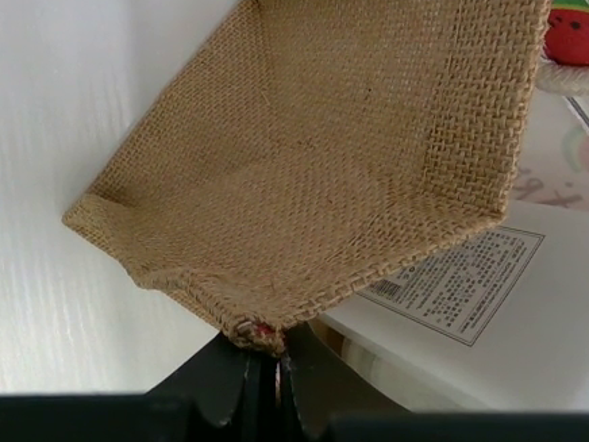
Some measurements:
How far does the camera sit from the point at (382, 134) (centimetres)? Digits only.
15.1
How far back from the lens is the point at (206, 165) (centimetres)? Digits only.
21.1
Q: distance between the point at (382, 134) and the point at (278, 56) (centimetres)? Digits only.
8.0
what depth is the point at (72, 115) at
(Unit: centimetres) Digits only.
20.8
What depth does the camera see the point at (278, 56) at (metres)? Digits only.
0.212
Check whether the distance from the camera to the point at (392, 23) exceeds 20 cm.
Nope.
